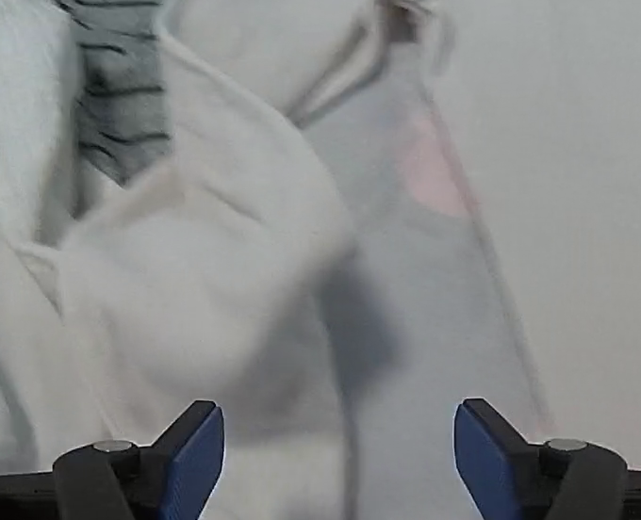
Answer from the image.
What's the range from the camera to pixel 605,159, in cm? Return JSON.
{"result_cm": 28.9}
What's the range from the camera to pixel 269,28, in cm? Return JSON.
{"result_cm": 34.9}
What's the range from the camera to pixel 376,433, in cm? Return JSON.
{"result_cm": 26.2}
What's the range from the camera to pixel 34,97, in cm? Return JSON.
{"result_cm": 27.7}
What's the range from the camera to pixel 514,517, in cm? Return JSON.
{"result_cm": 9.2}
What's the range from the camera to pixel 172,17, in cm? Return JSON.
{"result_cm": 33.7}
